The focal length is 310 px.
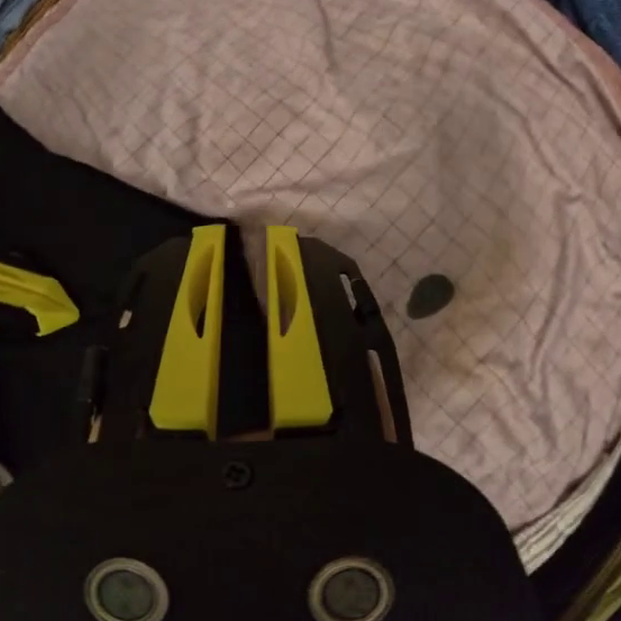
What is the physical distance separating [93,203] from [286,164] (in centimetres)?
16.6

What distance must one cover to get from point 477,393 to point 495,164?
0.539ft

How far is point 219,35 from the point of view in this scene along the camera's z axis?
0.732ft

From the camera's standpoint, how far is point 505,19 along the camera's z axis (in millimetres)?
173

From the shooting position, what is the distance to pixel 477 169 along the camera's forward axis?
0.663ft

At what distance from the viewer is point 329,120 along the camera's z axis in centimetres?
21.5

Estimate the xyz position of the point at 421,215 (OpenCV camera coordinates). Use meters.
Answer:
(0.079, -0.063, 0.208)

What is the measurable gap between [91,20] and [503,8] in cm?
53.3

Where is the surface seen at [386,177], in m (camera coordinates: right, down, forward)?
(0.057, -0.092, 0.210)

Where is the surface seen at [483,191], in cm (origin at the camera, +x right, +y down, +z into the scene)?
(12.9, -7.9, 20.3)

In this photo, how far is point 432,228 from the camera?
0.682 ft

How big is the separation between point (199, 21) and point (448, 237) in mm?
330

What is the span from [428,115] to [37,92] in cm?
50.4

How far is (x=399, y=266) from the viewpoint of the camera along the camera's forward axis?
8.32 inches

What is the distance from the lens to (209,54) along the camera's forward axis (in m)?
0.23

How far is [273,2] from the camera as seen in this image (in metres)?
0.21

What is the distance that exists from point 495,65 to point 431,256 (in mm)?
182

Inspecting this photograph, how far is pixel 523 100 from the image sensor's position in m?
0.19
